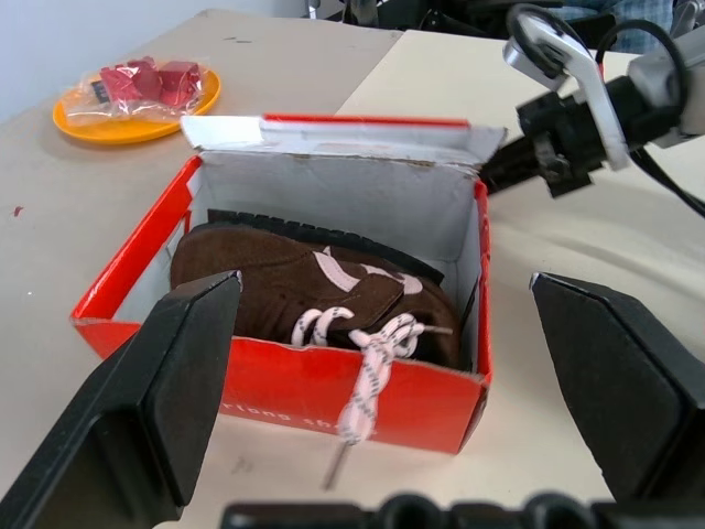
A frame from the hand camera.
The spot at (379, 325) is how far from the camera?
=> 8.1 inches or so.
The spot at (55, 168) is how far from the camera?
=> 16.9 inches or so.
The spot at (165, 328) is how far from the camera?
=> 2.7 inches or so.
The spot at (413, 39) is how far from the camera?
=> 23.9 inches or so.
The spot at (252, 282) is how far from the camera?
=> 9.0 inches or so.
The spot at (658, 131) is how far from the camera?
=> 9.5 inches or so.
